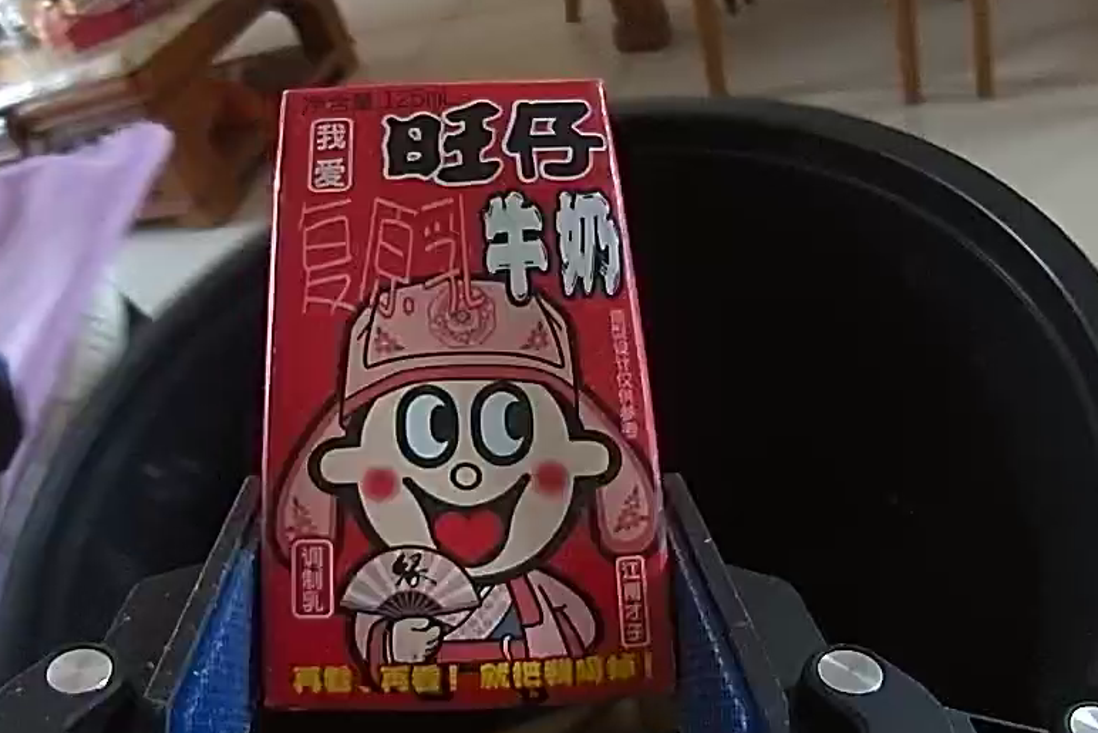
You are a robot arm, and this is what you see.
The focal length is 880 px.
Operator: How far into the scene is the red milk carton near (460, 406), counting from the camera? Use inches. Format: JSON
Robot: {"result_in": 4.6}
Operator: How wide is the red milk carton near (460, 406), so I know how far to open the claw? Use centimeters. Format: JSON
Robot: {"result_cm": 5.1}
